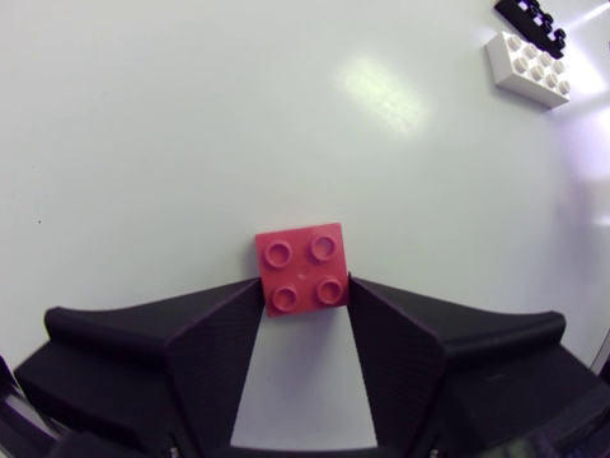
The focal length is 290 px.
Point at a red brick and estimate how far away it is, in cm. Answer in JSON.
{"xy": [305, 270], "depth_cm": 9.7}
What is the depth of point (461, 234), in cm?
12.7
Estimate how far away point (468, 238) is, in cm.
12.7
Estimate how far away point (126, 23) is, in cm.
11.9
